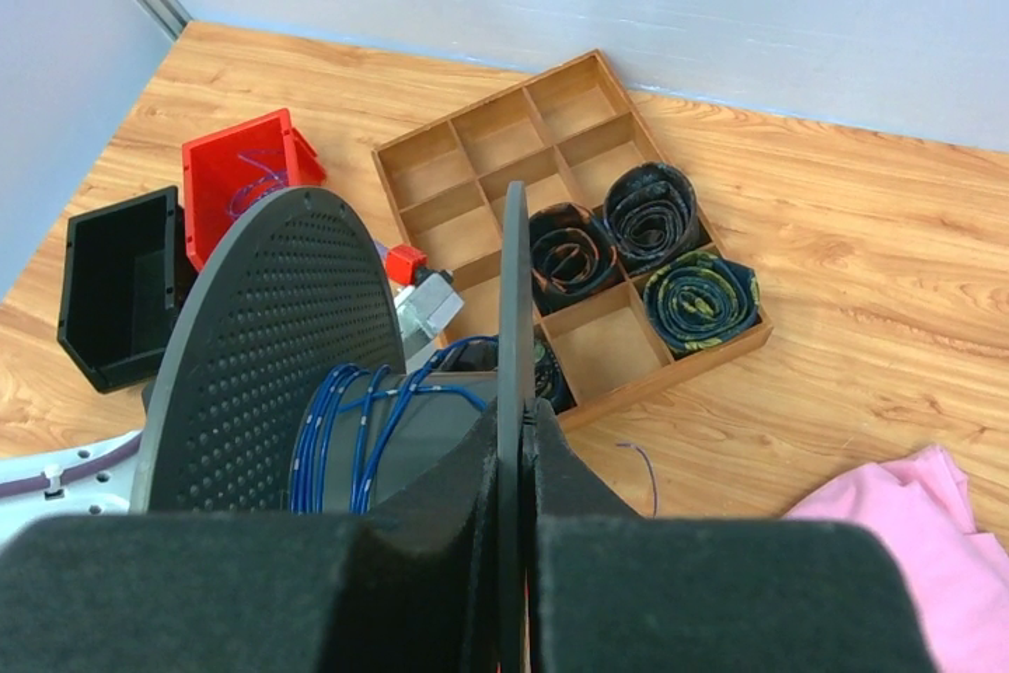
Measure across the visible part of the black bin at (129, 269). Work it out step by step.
Real span ≈ 19.3 cm
Edge pixels: (118, 388), (136, 198)
Apparent span = √((136 - 118)² + (388 - 198)²) = 191 px
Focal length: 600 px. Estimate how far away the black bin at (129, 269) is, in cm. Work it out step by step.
Depth = focal length · real span / apparent span = 600 · 19.3 / 191 = 60.6 cm
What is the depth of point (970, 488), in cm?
46.9
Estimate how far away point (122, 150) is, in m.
0.750
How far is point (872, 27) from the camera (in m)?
0.502
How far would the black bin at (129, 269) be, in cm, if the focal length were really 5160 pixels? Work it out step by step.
Depth = focal length · real span / apparent span = 5160 · 19.3 / 191 = 521.4 cm
